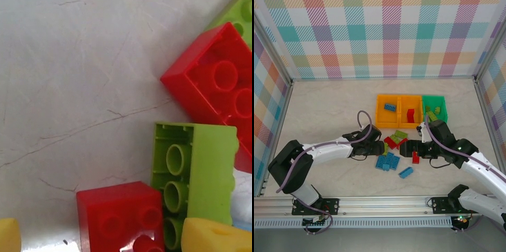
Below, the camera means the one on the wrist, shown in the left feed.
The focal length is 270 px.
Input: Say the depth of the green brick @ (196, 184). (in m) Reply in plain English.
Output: The camera sees the green brick @ (196, 184) at a depth of 0.104 metres.
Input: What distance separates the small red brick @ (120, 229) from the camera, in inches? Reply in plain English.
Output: Measured from the camera, the small red brick @ (120, 229) is 4.1 inches away.
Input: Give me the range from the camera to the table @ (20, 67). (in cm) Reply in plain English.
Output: The depth of the table @ (20, 67) is 10.6 centimetres.
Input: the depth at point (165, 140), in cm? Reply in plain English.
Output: In camera coordinates, point (165, 140) has a depth of 12.7 centimetres.
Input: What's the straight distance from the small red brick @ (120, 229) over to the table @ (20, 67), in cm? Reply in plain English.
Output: In the real scene, the small red brick @ (120, 229) and the table @ (20, 67) are separated by 7.6 centimetres, point to point.
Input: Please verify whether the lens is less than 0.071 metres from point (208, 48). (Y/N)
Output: N
